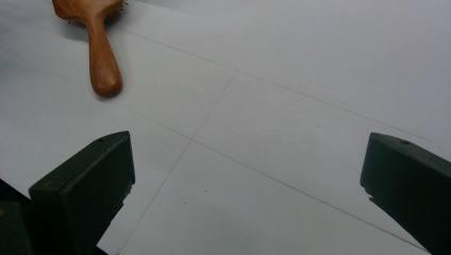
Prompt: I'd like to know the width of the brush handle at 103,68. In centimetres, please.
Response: 2.3 centimeters

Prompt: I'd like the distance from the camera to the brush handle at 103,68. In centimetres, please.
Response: 23.3 centimeters

